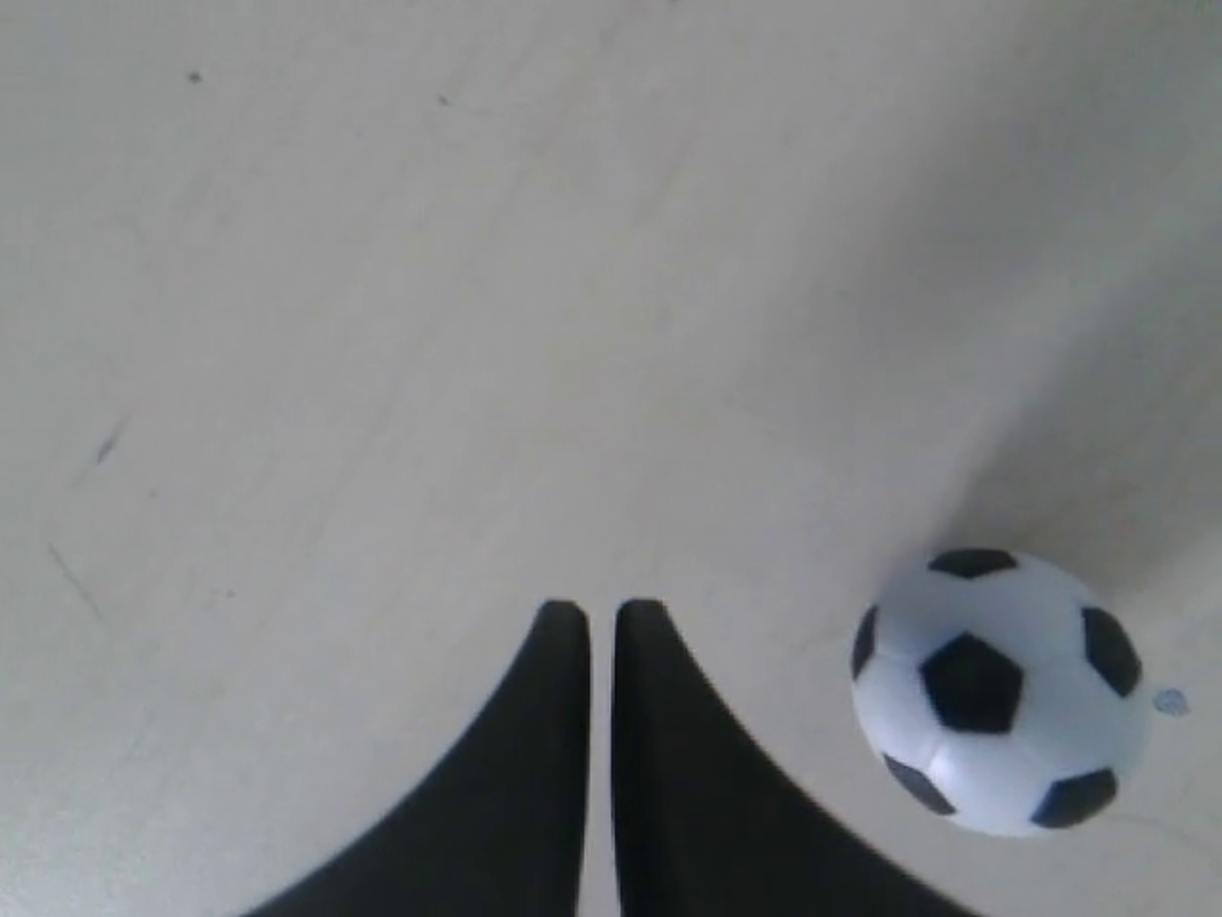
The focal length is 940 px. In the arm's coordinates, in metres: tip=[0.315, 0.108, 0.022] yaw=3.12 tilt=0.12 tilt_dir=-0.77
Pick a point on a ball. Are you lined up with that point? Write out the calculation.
Ball: at (993, 694)
Going straight down, the gripper lands at: (618, 576)
Error right in the picture ~ 0.046 m
Error up in the picture ~ 0.004 m
Picture right, in the arm's axes = (cos(yaw), sin(yaw)) = (cos(3.12), sin(3.12)) = (-1.000, 0.022)
Picture up, in the arm's axes = (-sin(yaw), cos(yaw)) = (-0.022, -1.000)
Move = error right * picture right + error up * picture up = 0.046 * (-1.000, 0.022) + 0.004 * (-0.022, -1.000) = (-0.046, -0.003) m
New position = tip + move = (0.315, 0.108) + (-0.046, -0.003) = (0.269, 0.105) m
Distance to move = sqrt((-0.046)**2 + (-0.003)**2) = 0.046 m
Lined up (within 0.02 m)? 0.046 >= 0.02, so no
